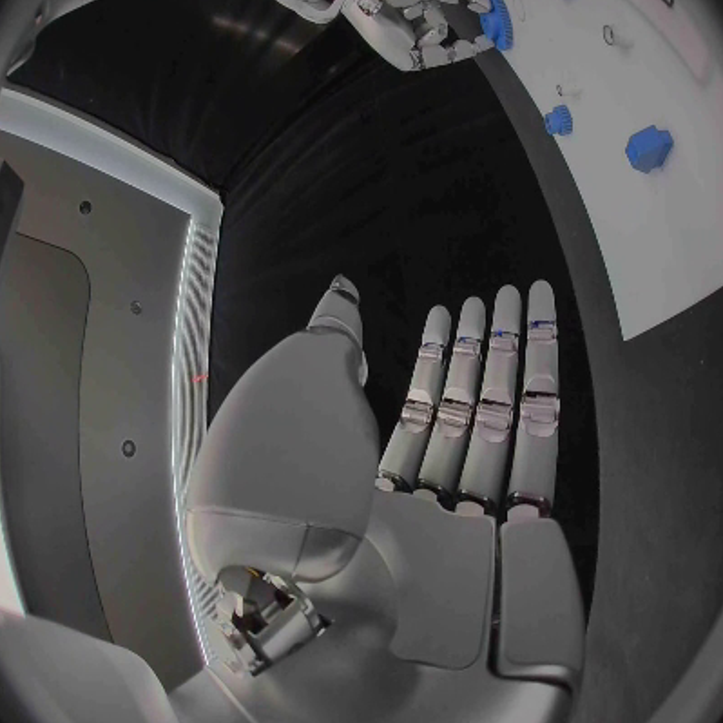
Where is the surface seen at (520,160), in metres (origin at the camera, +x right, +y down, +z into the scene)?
(0.416, -0.415, 0.468)

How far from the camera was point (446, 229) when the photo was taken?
1.910 ft

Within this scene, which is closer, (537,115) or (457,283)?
(537,115)

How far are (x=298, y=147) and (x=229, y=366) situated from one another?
95.5 centimetres

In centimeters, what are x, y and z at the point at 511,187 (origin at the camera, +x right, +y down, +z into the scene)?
(38.1, -34.9, 48.5)

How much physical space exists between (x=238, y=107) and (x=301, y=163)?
575 mm

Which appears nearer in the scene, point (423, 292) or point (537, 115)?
point (537, 115)

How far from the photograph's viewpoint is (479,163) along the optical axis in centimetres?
53.2

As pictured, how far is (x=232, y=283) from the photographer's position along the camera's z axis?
1.22 metres

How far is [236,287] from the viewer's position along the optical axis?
1.19 m

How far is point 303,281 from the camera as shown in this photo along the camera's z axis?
0.87m

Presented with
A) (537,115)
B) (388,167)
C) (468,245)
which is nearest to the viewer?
(537,115)

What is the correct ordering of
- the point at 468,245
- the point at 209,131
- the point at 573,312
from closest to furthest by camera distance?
the point at 573,312
the point at 468,245
the point at 209,131

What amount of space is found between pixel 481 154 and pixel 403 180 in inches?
9.57

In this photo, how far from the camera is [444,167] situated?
1.931 feet

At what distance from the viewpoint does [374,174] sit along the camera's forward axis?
2.390 ft

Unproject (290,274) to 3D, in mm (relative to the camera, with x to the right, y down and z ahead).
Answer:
(-282, -276, 924)

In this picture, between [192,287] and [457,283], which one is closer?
[457,283]

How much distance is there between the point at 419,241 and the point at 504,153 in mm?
319

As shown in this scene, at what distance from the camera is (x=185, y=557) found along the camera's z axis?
3.377 ft

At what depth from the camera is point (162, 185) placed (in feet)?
3.60

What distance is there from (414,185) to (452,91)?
1.093ft

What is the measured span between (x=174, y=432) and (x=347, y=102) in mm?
1612
